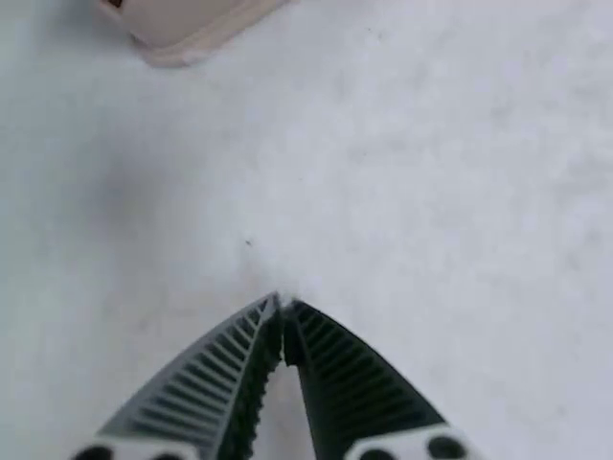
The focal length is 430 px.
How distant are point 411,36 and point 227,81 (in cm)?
6.7

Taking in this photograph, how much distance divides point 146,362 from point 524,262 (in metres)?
0.14

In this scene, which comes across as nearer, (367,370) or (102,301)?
(367,370)

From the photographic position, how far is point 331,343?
0.11 metres

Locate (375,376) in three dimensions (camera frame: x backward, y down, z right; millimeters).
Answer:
(-101, 35, 18)

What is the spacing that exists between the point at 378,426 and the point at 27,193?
0.17 m

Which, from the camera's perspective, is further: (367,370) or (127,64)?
(127,64)

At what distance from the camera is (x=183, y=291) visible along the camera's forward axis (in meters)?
0.17

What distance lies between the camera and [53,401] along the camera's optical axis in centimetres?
17.9

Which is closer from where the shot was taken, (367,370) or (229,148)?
(367,370)

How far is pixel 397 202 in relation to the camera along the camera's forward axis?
0.15 meters

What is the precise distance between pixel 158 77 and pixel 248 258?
0.08 m

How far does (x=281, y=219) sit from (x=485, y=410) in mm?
88

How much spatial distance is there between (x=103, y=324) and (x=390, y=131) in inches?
5.20

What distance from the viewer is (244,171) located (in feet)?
0.53

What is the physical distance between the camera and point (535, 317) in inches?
5.34

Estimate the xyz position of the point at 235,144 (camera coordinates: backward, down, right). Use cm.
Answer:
(-16.2, -3.0, -2.3)

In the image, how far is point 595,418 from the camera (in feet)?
0.43

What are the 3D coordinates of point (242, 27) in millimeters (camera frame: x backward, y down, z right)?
(-159, -72, -20)

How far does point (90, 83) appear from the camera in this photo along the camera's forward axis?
0.17m

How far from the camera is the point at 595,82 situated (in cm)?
13.4
